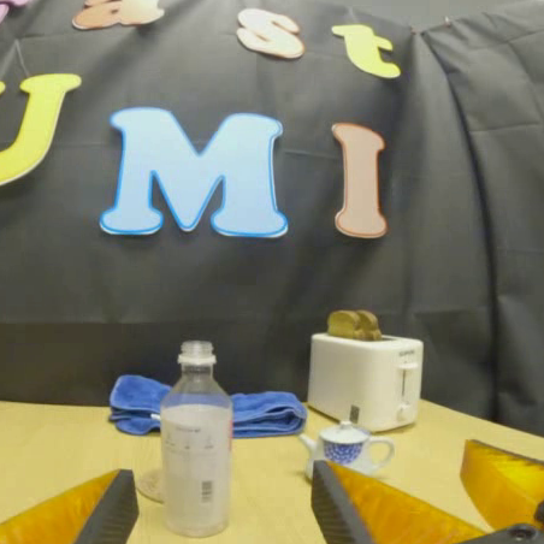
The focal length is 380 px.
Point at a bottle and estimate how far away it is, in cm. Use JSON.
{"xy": [194, 407], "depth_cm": 29.9}
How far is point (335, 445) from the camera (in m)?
0.385
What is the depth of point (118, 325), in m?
0.710
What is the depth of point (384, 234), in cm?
82.5
